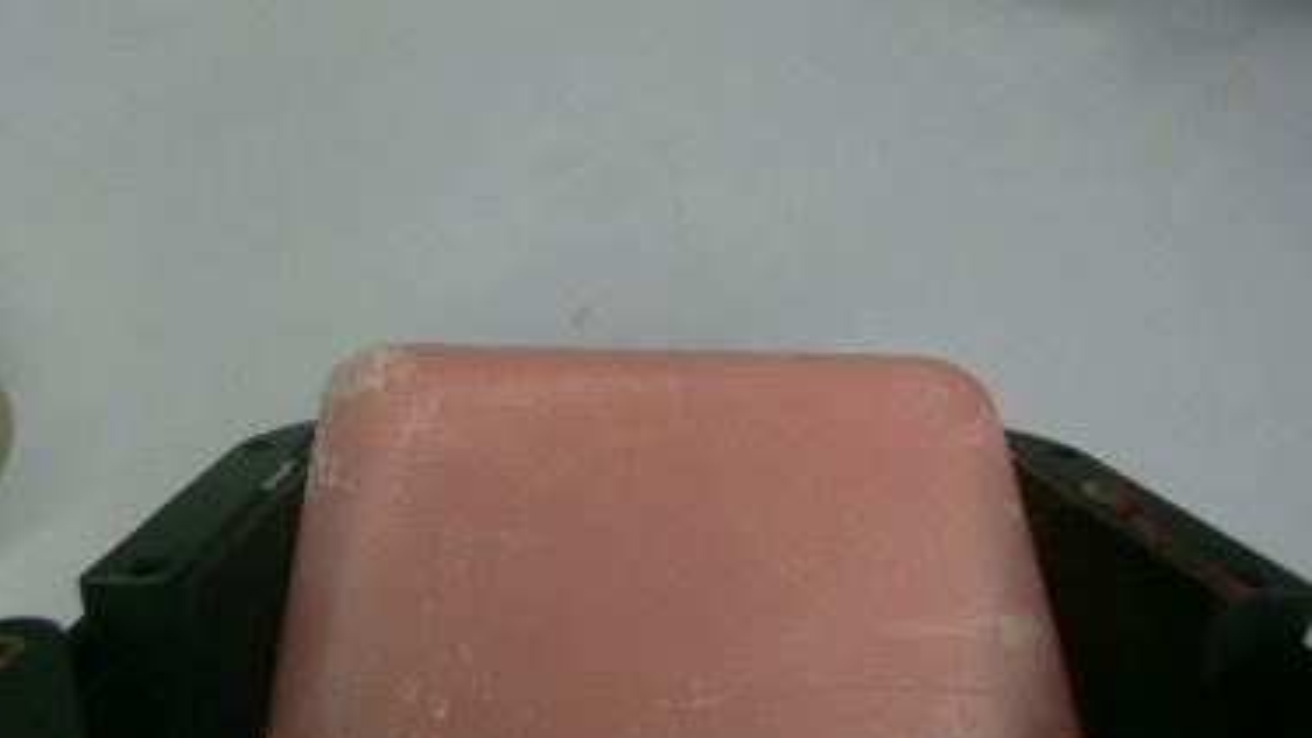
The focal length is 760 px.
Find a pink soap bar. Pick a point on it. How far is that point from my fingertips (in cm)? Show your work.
Where the fingertips would meet: at (635, 470), depth ≈ 11.4 cm
Pink soap bar: at (669, 606), depth ≈ 6.3 cm
Forward = object depth - fingertip depth = 6.3 - 11.4 = -5.1 cm
Right of the fingertips ≈ -0.1 cm
Down from the fingertips ≈ 0.8 cm
Total distance = √(forward² + right² + down²) = √((-5.1)² + (-0.1)² + 0.8²) = 5.2 cm
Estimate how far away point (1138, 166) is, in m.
0.177
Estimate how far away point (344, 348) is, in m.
0.151
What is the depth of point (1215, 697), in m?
0.061
